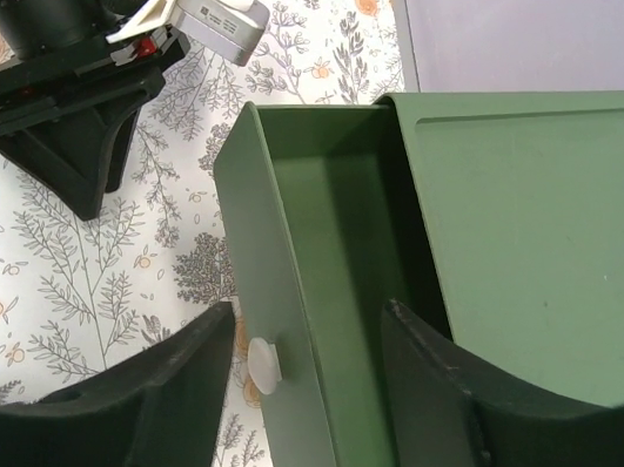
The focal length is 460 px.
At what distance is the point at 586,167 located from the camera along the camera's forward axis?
0.225 metres

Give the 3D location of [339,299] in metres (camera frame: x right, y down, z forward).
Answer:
(0.013, 0.033, 0.228)

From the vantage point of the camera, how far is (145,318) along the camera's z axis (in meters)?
0.331

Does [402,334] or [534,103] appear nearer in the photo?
[402,334]

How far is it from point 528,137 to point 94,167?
0.777 ft

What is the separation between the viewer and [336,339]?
22.4cm

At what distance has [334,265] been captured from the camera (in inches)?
9.07

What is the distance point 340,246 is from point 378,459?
106mm

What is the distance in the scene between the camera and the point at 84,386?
0.080 meters

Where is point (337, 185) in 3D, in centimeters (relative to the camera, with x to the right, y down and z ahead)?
(1.3, -2.4, 24.0)

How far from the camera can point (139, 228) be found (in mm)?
343

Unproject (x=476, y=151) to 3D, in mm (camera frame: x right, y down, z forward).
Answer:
(70, -34, 196)

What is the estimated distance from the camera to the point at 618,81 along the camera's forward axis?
1.072 ft

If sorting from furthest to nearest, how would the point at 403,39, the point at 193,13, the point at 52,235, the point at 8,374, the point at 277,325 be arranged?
the point at 403,39, the point at 52,235, the point at 8,374, the point at 193,13, the point at 277,325

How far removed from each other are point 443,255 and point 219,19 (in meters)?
0.153

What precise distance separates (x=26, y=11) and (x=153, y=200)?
0.500ft

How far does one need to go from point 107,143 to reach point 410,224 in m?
0.177

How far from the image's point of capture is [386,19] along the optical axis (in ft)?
1.604

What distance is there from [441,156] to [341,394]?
0.120 metres

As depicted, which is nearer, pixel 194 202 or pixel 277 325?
pixel 277 325

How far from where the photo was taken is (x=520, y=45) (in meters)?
0.402

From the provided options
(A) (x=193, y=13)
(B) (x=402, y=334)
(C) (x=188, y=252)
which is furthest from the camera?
(C) (x=188, y=252)

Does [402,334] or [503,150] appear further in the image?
[503,150]
